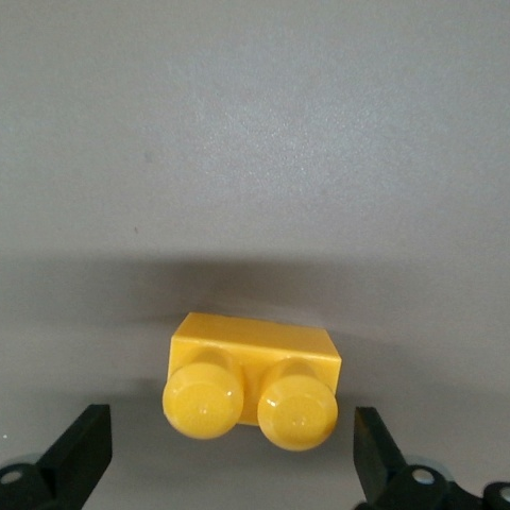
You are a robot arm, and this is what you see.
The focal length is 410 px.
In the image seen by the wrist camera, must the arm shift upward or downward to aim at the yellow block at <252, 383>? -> up
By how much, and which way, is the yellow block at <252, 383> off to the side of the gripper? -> right 7 millimeters
